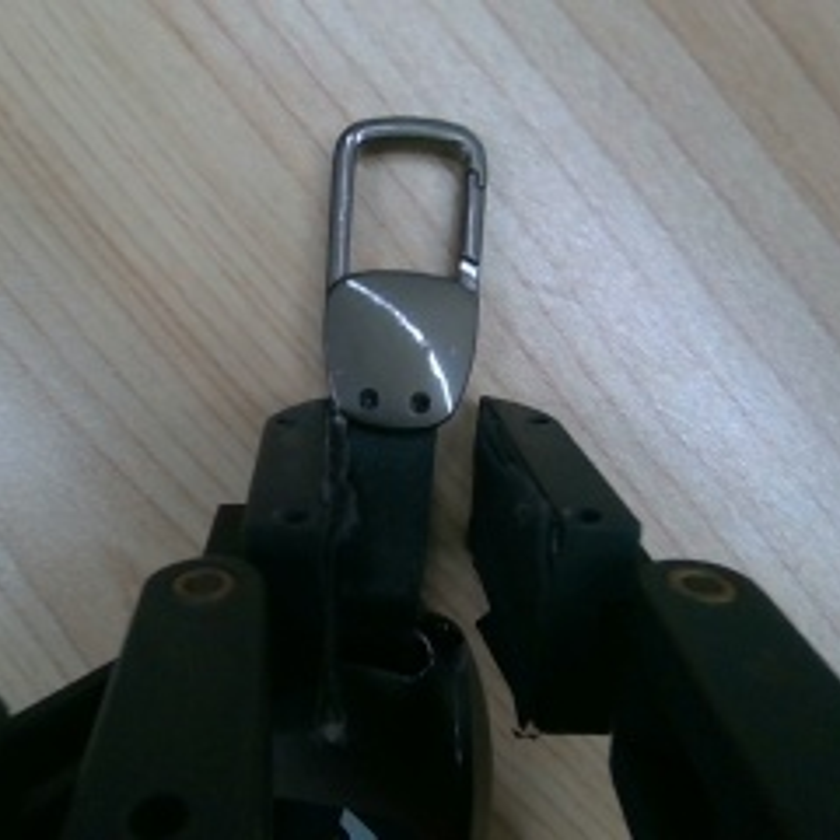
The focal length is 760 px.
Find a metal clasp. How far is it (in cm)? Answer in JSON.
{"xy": [400, 313], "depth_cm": 8.7}
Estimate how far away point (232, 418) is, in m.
0.111
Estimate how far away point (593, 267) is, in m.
0.108
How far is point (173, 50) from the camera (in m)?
0.110
